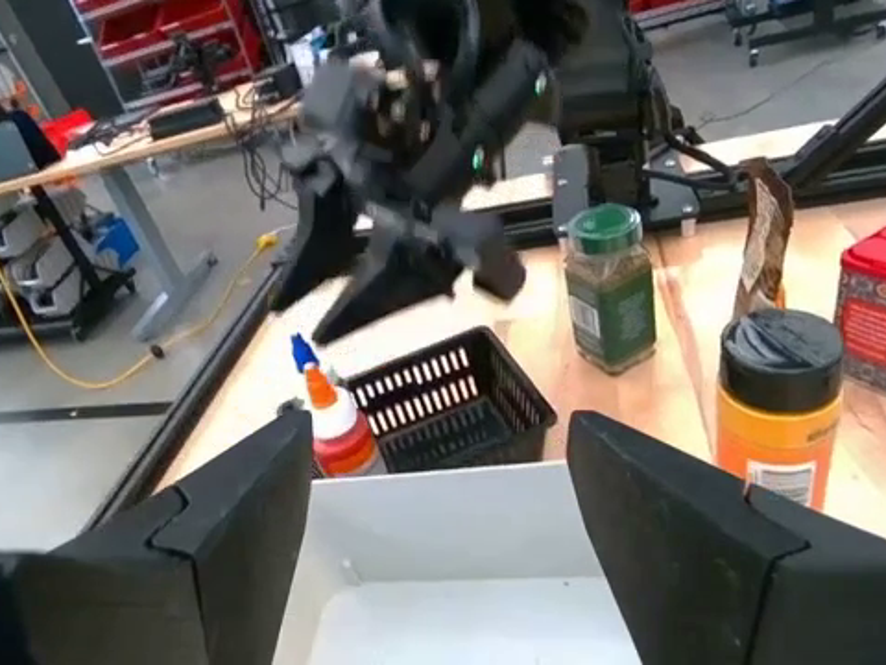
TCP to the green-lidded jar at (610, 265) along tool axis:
269 mm
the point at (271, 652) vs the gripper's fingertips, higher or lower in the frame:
lower
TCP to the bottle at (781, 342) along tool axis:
130 mm
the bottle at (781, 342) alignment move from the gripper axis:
right 148 mm; down 29 mm
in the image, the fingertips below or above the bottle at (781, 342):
below
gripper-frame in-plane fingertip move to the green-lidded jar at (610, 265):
right 126 mm; down 29 mm
